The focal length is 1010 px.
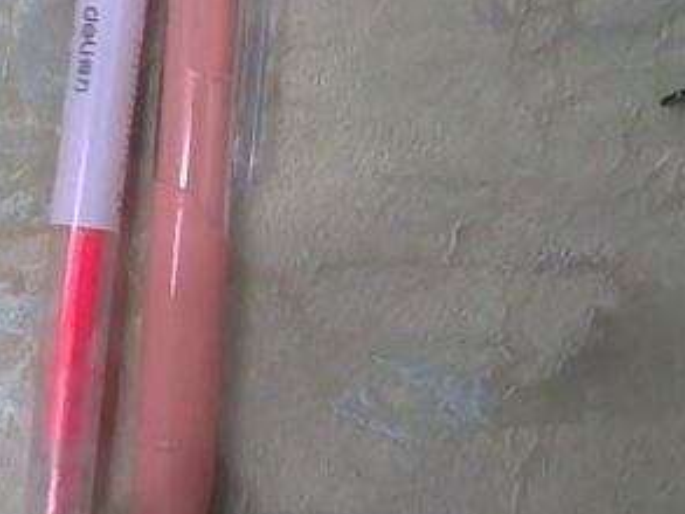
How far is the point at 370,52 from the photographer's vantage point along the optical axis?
15.5cm

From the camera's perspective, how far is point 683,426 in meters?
0.16

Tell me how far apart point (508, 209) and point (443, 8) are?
3.2cm

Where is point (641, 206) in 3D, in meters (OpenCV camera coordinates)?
(0.045, -0.007, 0.162)

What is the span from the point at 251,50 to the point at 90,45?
0.02 meters

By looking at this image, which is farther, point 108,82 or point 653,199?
point 653,199

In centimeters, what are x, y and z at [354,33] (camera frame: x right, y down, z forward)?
(0.1, -3.3, 15.5)

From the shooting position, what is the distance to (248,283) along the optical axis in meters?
0.15

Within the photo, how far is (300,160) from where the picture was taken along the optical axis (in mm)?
153

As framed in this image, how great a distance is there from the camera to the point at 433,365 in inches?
6.12

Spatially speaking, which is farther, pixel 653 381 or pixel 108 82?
pixel 653 381

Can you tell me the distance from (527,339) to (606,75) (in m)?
0.04

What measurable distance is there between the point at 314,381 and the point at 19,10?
0.228ft

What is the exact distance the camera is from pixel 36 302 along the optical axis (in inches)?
5.72

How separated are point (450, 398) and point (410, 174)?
3.5 cm

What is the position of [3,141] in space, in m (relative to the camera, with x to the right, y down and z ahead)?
(-0.050, -0.017, 0.145)

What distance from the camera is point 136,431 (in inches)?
5.64

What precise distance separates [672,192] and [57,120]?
9.4cm

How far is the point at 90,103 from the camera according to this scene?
140 millimetres

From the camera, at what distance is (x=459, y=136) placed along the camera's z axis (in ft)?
0.52
